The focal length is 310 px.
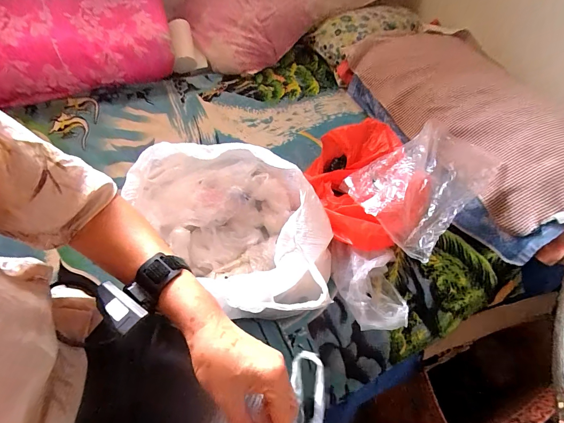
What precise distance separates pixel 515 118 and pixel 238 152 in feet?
1.93

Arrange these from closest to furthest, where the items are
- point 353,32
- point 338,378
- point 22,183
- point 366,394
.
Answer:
point 22,183
point 338,378
point 366,394
point 353,32

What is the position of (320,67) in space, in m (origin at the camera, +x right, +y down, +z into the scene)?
(0.115, -0.427, 0.911)

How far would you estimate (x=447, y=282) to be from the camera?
1.972 feet

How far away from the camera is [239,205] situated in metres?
0.61

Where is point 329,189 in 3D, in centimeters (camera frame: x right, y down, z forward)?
(10.2, -4.7, 65.7)

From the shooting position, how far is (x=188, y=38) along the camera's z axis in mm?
857

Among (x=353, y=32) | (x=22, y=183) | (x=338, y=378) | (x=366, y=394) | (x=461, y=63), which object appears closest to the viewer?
(x=22, y=183)

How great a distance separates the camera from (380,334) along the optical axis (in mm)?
549

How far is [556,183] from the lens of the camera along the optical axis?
1.926 ft

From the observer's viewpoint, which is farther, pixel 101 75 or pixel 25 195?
pixel 101 75

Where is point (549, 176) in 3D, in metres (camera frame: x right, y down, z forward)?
(0.521, -0.068, 0.598)

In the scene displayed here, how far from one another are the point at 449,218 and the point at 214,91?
685mm

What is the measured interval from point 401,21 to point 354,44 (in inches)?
6.69

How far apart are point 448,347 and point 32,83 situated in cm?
105.9

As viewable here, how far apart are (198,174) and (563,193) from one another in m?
0.69

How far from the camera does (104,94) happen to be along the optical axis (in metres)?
0.80

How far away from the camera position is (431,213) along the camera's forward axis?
22.09 inches

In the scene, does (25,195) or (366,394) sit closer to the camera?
(25,195)

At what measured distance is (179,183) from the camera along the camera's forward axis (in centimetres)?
59.7

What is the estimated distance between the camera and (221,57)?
898mm

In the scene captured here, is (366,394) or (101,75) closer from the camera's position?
(366,394)

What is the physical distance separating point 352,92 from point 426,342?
2.172 feet
